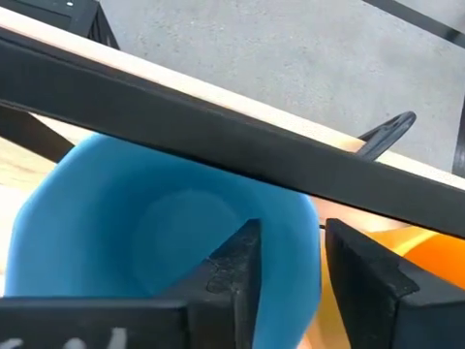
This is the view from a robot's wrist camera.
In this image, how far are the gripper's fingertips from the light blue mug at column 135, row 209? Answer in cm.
6.7 centimeters
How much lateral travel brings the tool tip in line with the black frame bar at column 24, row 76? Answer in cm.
Left by 5.3 centimeters
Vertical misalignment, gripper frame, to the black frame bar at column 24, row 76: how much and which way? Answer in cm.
Up by 5.3 centimeters
